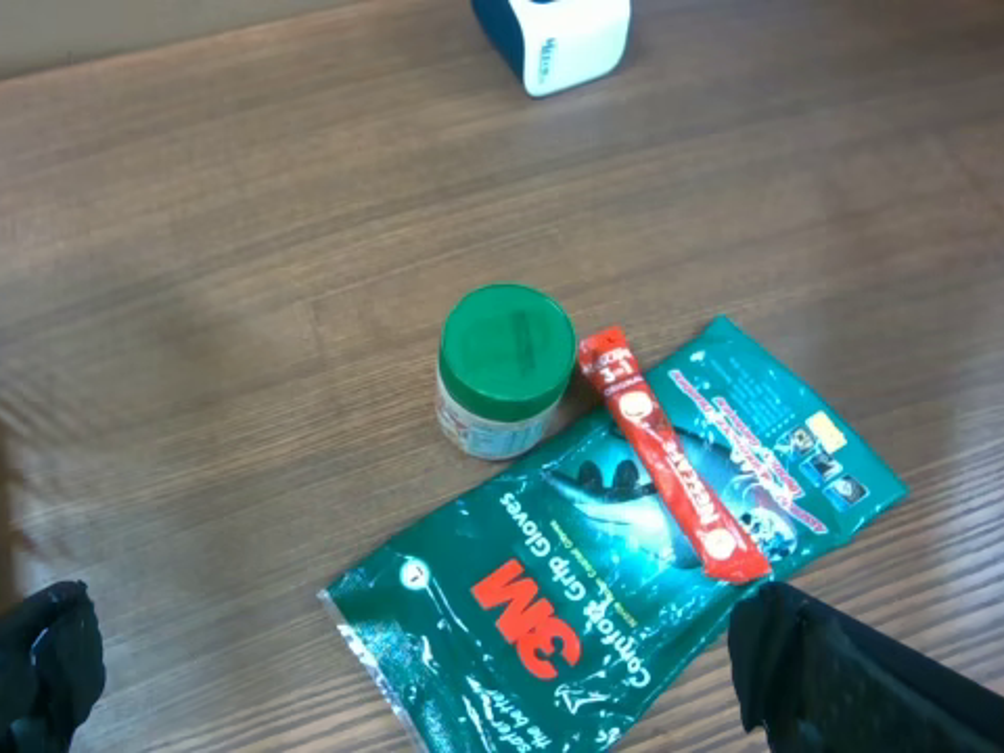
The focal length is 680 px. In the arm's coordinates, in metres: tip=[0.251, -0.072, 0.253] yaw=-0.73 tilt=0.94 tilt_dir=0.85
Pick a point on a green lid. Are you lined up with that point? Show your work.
Green lid: pixel (505, 348)
Spot straight below the gripper: (427, 697)
Error right in the picture ~ 0.036 m
Error up in the picture ~ 0.149 m
Picture right, in the arm's axes = (cos(yaw), sin(yaw)) = (cos(-0.73), sin(-0.73)) = (0.745, -0.667)
Picture up, in the arm's axes = (-sin(yaw), cos(yaw)) = (0.667, 0.745)
Move = error right * picture right + error up * picture up = 0.036 * (0.745, -0.667) + 0.149 * (0.667, 0.745) = (0.126, 0.087) m
Goal = tip + move = (0.251, -0.072) + (0.126, 0.087) = (0.377, 0.015) m
Distance to move = sqrt(0.126**2 + 0.087**2) = 0.153 m
Lined up (within 0.02 m)? 0.153 >= 0.02, so no
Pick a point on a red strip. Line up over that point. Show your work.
Red strip: pixel (728, 553)
Spot straight below the gripper: (427, 697)
Error right in the picture ~ 0.152 m
Error up in the picture ~ 0.067 m
Picture right, in the arm's axes = (cos(yaw), sin(yaw)) = (cos(-0.73), sin(-0.73)) = (0.745, -0.667)
Picture up, in the arm's axes = (-sin(yaw), cos(yaw)) = (0.667, 0.745)
Move = error right * picture right + error up * picture up = 0.152 * (0.745, -0.667) + 0.067 * (0.667, 0.745) = (0.158, -0.051) m
Goal = tip + move = (0.251, -0.072) + (0.158, -0.051) = (0.409, -0.123) m
Distance to move = sqrt(0.158**2 + (-0.051)**2) = 0.166 m
Lined up before the move (within 0.02 m)? 0.166 >= 0.02, so no
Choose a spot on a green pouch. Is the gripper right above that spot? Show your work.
Green pouch: pixel (530, 613)
Spot straight below the gripper: (427, 697)
Error right in the picture ~ 0.050 m
Error up in the picture ~ 0.038 m
Picture right, in the arm's axes = (cos(yaw), sin(yaw)) = (cos(-0.73), sin(-0.73)) = (0.745, -0.667)
Picture up, in the arm's axes = (-sin(yaw), cos(yaw)) = (0.667, 0.745)
Move = error right * picture right + error up * picture up = 0.050 * (0.745, -0.667) + 0.038 * (0.667, 0.745) = (0.063, -0.005) m
Goal = tip + move = (0.251, -0.072) + (0.063, -0.005) = (0.314, -0.077) m
Distance to move = sqrt(0.063**2 + (-0.005)**2) = 0.063 m
Lined up (within 0.02 m)? 0.063 >= 0.02, so no
